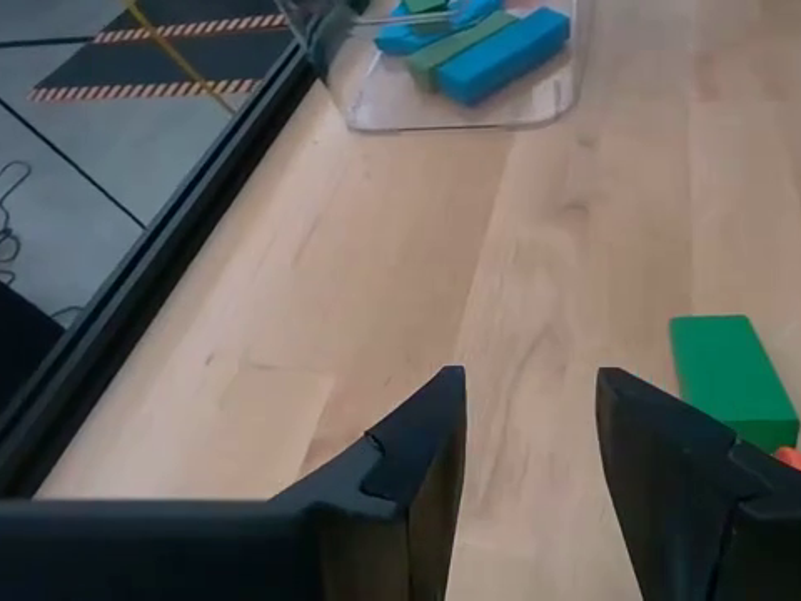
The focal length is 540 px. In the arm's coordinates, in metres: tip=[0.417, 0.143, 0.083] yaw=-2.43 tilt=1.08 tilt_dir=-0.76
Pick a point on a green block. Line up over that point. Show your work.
Green block: at (730, 378)
Going straight down, the gripper lands at: (564, 538)
Gap right in the image: about 0.059 m
Gap up in the image: about 0.041 m
Image right, in the arm's axes = (cos(yaw), sin(yaw)) = (cos(-2.43), sin(-2.43)) = (-0.757, -0.653)
Image up, in the arm's axes = (-sin(yaw), cos(yaw)) = (0.653, -0.757)
Move = gap right * image right + gap up * image up = 0.059 * (-0.757, -0.653) + 0.041 * (0.653, -0.757) = (-0.018, -0.070) m
Target = tip + move = (0.417, 0.143) + (-0.018, -0.070) = (0.399, 0.073) m
Length of the move = sqrt((-0.018)^2 + (-0.070)^2) = 0.072 m
Lined up already (within 0.02 m)? 0.072 >= 0.02, so no
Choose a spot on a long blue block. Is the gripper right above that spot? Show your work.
Long blue block: at (524, 44)
Going straight down, the gripper lands at: (564, 538)
Gap right in the image: about 0.006 m, ignoring height (the point only appears left of the landing spot because of the viewpoint)
Gap up in the image: about 0.277 m
Image right, in the arm's axes = (cos(yaw), sin(yaw)) = (cos(-2.43), sin(-2.43)) = (-0.757, -0.653)
Image up, in the arm's axes = (-sin(yaw), cos(yaw)) = (0.653, -0.757)
Move = gap right * image right + gap up * image up = 0.006 * (-0.757, -0.653) + 0.277 * (0.653, -0.757) = (0.176, -0.214) m
Target = tip + move = (0.417, 0.143) + (0.176, -0.214) = (0.593, -0.071) m
Length of the move = sqrt(0.176^2 + (-0.214)^2) = 0.277 m
Lined up (within 0.02 m)? 0.277 >= 0.02, so no
